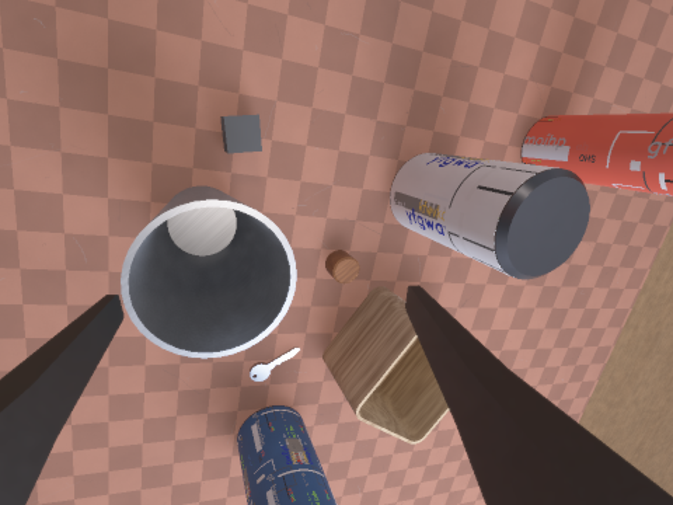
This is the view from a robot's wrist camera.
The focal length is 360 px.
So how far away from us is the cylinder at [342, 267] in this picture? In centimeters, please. 29.5 centimeters
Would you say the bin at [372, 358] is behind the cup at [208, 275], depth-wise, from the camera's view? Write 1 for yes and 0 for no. 1
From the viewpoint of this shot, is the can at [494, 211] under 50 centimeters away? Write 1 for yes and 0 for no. 1
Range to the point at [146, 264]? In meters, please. 0.180 meters
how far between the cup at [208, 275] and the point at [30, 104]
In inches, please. 5.8 inches
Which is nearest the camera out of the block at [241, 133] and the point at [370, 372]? the block at [241, 133]
